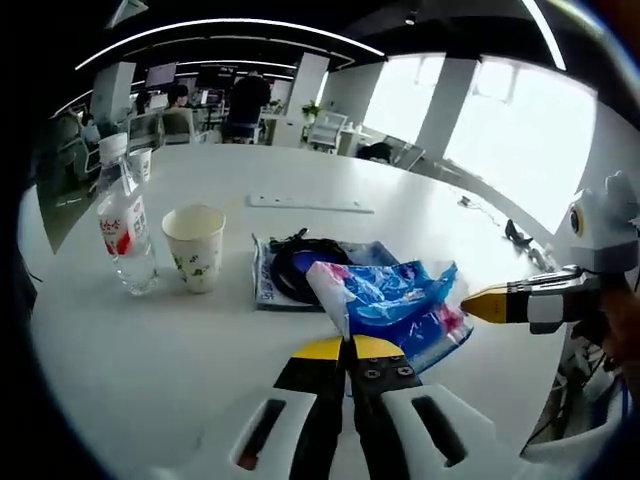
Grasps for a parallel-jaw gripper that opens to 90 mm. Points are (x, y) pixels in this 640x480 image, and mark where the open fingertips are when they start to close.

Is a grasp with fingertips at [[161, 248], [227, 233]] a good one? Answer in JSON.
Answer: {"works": true}

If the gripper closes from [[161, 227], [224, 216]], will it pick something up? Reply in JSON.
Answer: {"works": false, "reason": "slips"}

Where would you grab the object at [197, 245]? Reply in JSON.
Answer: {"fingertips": [[159, 251], [232, 236]]}

